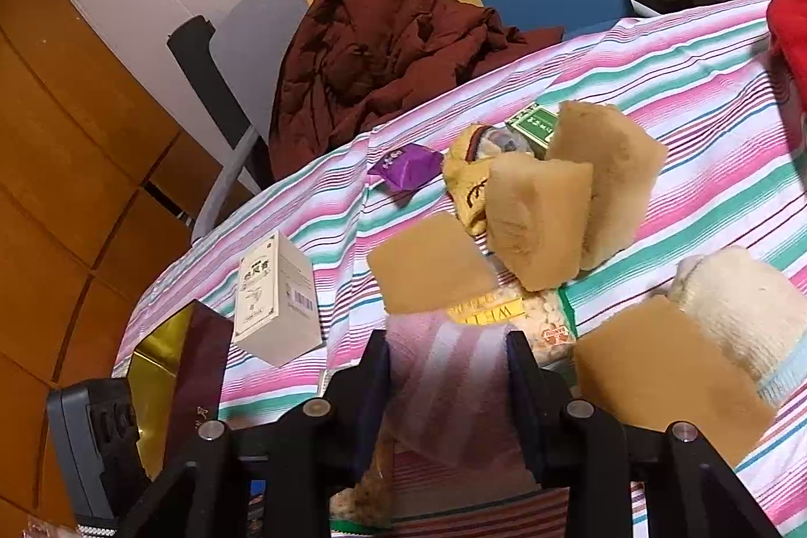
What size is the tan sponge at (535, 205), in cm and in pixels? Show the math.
Real span: about 6.2 cm
Endpoints: (523, 286), (543, 161)
Span in pixels = sqrt((543 - 523)^2 + (286 - 161)^2) = 127 px
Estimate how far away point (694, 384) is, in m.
0.094
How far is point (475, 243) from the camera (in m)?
0.217
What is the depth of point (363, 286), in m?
0.259
